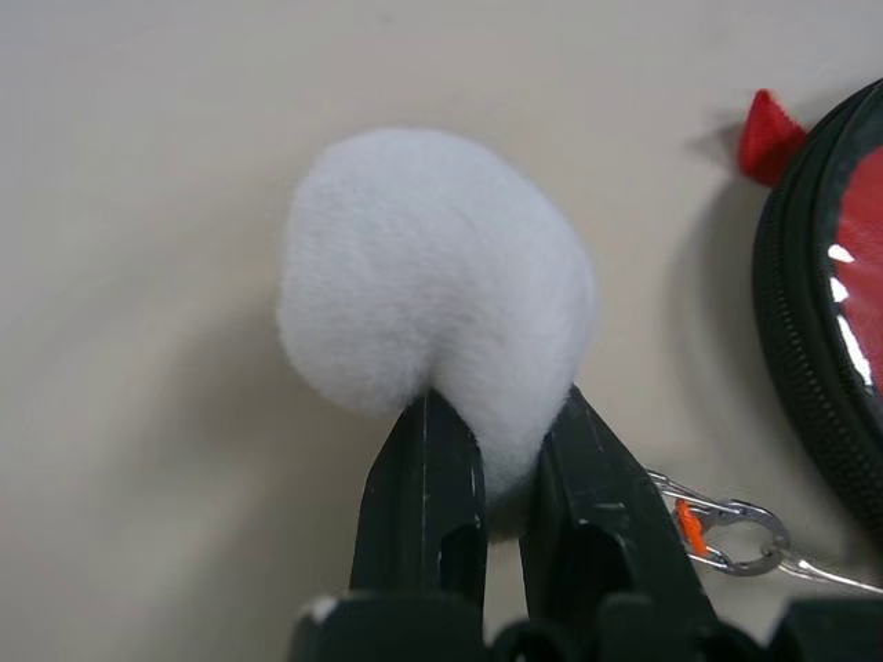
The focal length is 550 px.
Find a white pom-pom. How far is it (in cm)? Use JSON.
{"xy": [436, 275], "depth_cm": 7.1}
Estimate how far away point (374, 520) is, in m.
0.063
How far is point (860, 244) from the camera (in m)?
0.132
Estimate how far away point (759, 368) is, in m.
0.134
